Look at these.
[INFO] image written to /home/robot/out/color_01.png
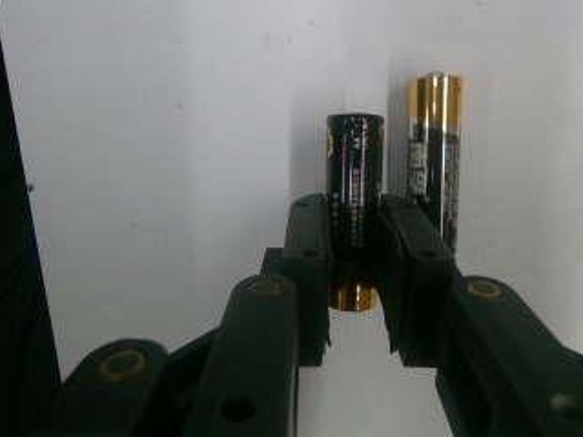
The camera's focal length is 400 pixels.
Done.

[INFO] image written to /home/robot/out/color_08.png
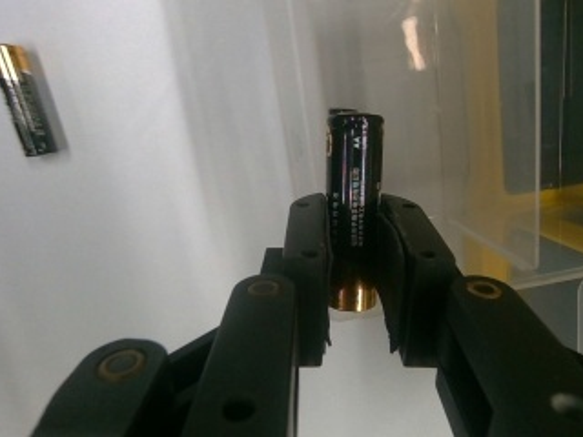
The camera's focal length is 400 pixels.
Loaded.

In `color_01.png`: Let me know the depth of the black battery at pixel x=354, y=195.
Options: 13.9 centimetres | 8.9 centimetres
8.9 centimetres
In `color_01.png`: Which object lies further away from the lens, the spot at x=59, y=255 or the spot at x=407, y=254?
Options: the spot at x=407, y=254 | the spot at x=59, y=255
the spot at x=59, y=255
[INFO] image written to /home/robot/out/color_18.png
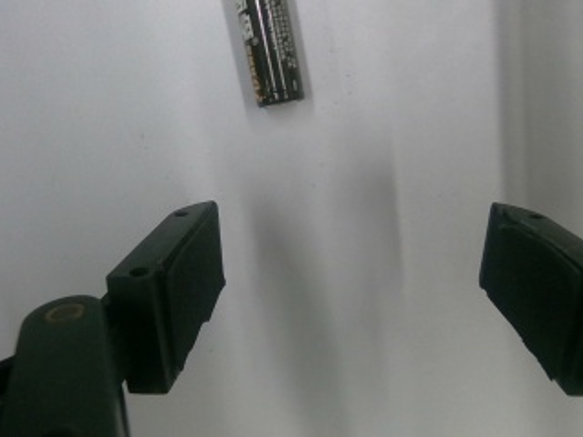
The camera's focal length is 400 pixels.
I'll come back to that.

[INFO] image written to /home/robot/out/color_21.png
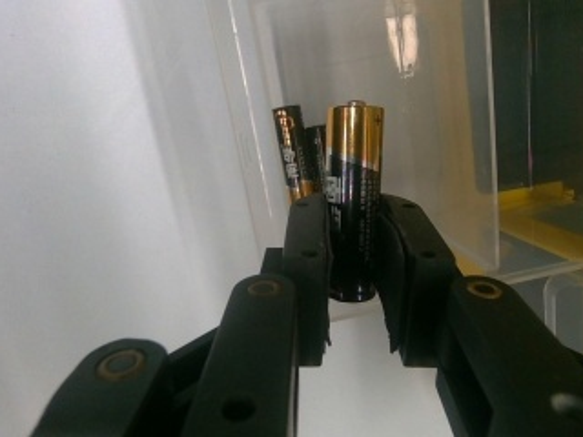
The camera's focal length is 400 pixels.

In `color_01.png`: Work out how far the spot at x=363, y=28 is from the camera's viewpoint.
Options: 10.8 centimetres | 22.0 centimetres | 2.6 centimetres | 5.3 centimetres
10.8 centimetres
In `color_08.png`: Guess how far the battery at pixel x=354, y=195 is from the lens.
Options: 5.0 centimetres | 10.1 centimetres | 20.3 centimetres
10.1 centimetres
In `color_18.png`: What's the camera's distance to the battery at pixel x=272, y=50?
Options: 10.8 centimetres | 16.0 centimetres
10.8 centimetres
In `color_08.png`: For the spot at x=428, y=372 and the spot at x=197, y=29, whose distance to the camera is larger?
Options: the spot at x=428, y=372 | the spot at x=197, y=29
the spot at x=428, y=372
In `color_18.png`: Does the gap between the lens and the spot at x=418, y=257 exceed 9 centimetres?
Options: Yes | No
Yes
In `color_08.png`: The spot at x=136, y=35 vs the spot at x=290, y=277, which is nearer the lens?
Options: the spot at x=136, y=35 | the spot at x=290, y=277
the spot at x=290, y=277
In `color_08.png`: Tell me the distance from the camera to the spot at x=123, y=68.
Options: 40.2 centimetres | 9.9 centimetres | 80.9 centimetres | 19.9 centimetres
19.9 centimetres
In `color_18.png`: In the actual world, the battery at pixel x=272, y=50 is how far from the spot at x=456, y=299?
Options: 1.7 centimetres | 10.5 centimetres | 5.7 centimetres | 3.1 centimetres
10.5 centimetres
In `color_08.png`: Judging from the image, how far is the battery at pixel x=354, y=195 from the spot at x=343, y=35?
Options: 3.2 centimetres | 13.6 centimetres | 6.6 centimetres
13.6 centimetres
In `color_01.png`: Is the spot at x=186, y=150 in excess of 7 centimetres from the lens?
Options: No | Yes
Yes
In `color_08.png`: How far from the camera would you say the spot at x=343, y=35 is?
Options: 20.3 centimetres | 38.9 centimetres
20.3 centimetres
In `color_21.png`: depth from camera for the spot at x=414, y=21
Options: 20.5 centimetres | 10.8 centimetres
20.5 centimetres
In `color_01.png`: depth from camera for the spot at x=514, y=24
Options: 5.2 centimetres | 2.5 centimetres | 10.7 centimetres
10.7 centimetres
